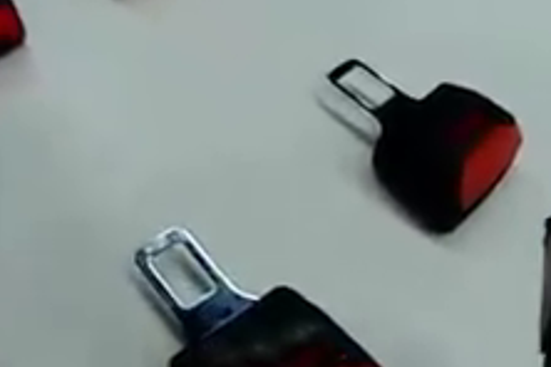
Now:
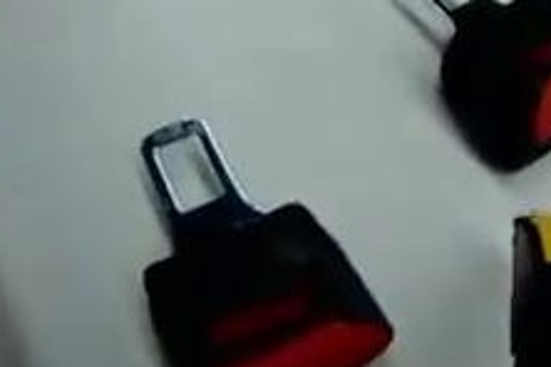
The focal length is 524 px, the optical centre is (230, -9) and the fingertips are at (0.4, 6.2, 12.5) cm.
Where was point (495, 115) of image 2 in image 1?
[426, 190]
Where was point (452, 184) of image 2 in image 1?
[398, 250]
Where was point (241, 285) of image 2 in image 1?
[263, 357]
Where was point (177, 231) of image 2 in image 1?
[186, 325]
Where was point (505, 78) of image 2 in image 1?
[430, 159]
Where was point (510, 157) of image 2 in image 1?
[443, 222]
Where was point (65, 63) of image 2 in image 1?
[40, 187]
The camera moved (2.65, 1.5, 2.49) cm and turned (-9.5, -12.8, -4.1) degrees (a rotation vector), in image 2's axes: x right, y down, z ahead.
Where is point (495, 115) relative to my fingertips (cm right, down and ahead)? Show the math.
Match in image 1: (426, 190)
Lens distortion: too large to triangulate
Depth by eye: about 13.7 cm
Right of the camera: about 7.8 cm
Down from the camera: about 3.6 cm
Offset = (right, down, depth) - fingertips = (7.8, 3.6, 13.7) - (0.4, 6.2, 12.5) = (7.4, -2.6, 1.2) cm
Between the fingers? no
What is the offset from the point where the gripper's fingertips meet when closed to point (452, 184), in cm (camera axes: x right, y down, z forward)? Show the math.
Match in image 1: (398, 250)
Lens distortion: large, but it mostly cancels out here
With the camera's turn undone = (398, 250) rotated by (9.5, 12.8, 4.1) degrees = (505, 184)
Disparity in x = 505 - 452 = 53 px
Pixels from centre = 505 - 230 = 275 px
Depth = (focal length * move right - pixels from centre * move ahead) / disparity = (524 * 2.65 - 275 * 2.49) / 53 = (1388.6 - 684.75) / 53 = 703.85 / 53 = 13.3 cm
Right of the camera: about 6.4 cm
Down from the camera: about 5.5 cm
Offset = (right, down, depth) - fingertips = (6.4, 5.5, 13.3) - (0.4, 6.2, 12.5) = (6.0, -0.7, 0.8) cm
Between the fingers? no
